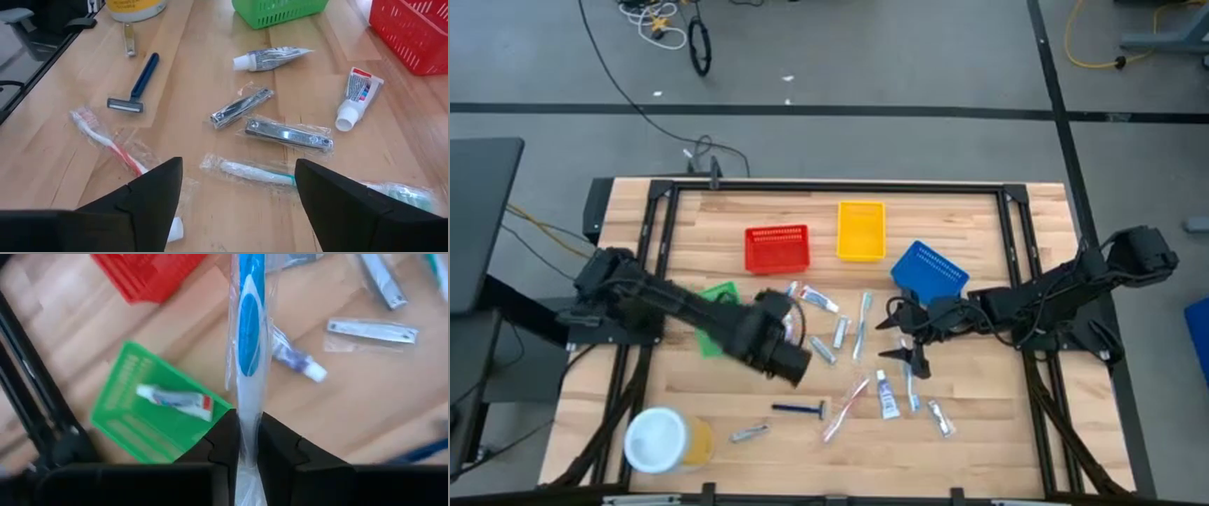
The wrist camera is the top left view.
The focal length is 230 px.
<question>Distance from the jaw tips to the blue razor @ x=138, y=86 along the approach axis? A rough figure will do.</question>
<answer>Roughly 19 centimeters</answer>
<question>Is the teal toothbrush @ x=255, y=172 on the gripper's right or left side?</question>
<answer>Right</answer>
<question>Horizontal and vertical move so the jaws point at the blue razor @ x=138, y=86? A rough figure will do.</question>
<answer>12 centimeters left, 0 centimeters up</answer>
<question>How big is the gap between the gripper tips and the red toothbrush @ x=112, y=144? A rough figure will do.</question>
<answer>Roughly 17 centimeters</answer>
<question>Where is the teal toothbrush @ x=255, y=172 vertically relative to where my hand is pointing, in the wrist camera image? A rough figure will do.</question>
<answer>5 centimeters down</answer>
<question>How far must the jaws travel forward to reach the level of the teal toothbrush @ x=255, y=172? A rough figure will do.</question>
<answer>Roughly 7 centimeters</answer>
